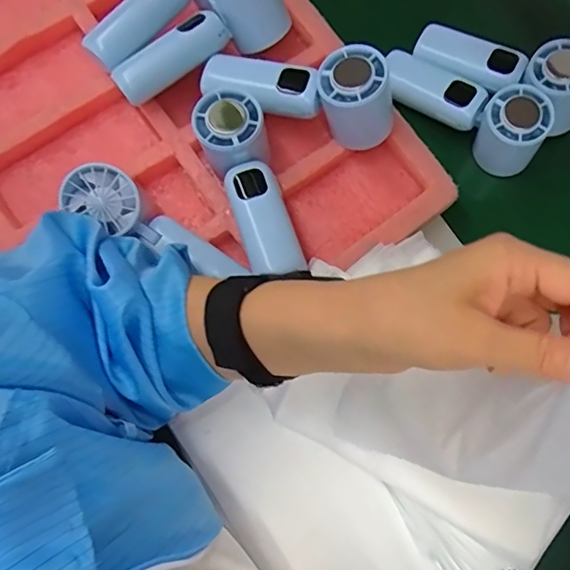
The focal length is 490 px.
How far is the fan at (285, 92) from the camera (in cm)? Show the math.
Edges: (201, 92), (391, 92)
Actual span ≈ 15.1 cm
Apparent span = 391 − 201 = 190 px
Depth = focal length × actual span ÷ apparent span = 490 × 15.1 ÷ 190 = 38.9 cm
